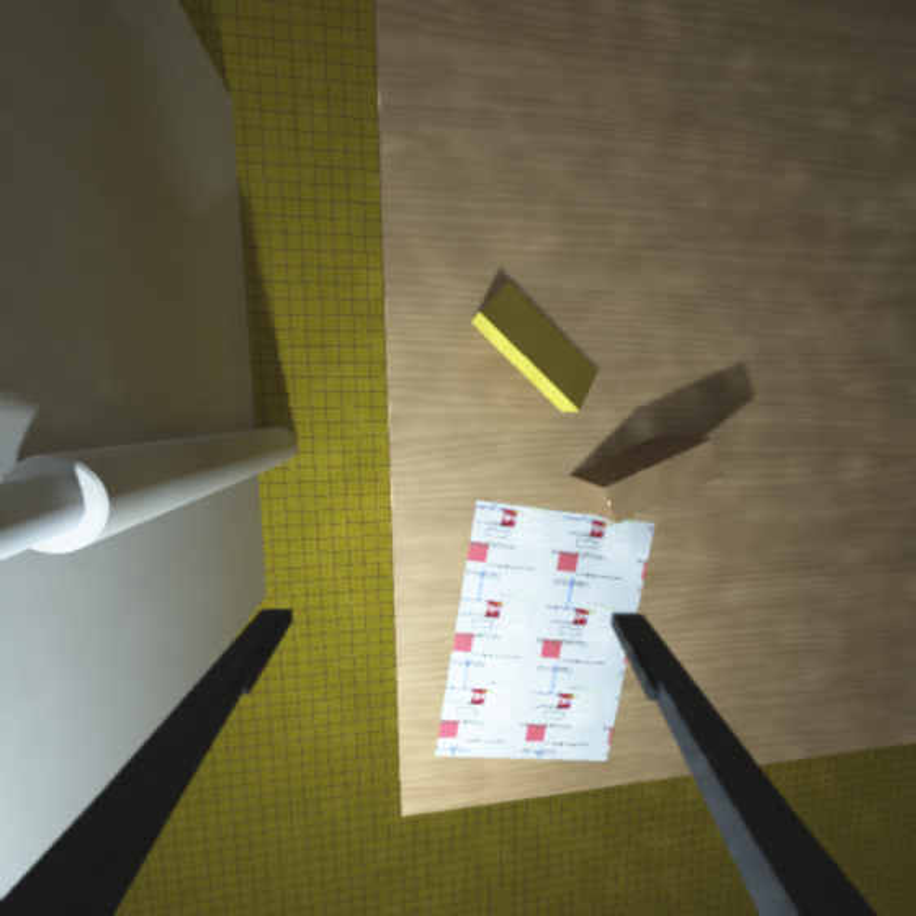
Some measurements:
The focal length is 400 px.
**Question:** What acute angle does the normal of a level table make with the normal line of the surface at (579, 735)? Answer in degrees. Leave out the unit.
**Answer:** 0

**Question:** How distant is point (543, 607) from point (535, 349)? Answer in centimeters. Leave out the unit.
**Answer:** 28.3

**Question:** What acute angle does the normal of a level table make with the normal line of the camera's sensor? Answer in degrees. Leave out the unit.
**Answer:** 10

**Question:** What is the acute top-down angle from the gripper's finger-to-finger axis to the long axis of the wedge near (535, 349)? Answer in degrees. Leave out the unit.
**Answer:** 42

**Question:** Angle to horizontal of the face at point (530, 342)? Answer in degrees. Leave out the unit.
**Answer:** 37

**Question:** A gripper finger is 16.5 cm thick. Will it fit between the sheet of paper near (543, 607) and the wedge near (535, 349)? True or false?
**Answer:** False.

